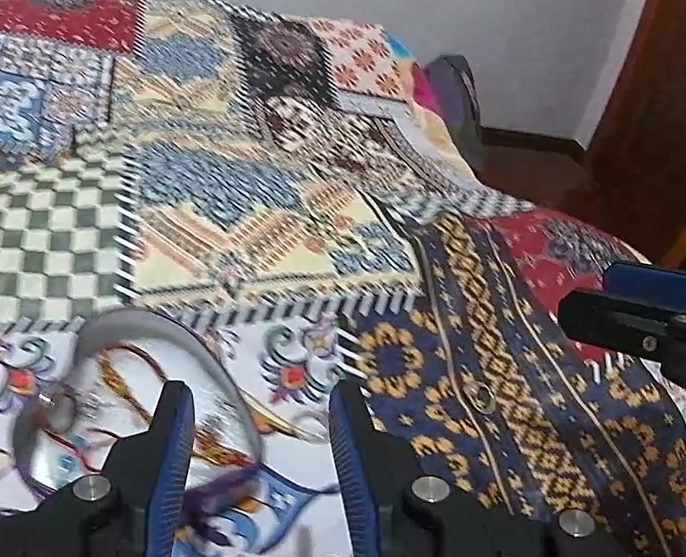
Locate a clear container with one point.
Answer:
[133,397]

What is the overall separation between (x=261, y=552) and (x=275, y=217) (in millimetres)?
196

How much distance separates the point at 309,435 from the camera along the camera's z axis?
0.229 metres

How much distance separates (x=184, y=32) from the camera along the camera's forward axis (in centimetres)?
62.0

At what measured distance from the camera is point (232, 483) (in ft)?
0.566

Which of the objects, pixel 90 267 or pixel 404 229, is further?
pixel 404 229

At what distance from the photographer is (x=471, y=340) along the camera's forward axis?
301mm

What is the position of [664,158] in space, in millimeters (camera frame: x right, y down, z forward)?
(1290, -453, 1603)

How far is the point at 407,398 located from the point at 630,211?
6.428 feet

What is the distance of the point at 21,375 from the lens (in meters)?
0.195

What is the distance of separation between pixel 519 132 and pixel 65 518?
7.306 ft

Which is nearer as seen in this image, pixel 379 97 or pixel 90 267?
pixel 90 267

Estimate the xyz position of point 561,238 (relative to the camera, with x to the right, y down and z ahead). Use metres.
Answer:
(0.176, -0.031, 0.368)

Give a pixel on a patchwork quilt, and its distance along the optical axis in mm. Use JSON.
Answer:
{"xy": [182, 188], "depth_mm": 292}

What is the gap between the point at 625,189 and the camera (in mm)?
1830

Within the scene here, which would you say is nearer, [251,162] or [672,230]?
[251,162]

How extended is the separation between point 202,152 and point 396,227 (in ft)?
0.534

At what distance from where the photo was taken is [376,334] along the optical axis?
0.277 metres

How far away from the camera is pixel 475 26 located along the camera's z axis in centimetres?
157.8
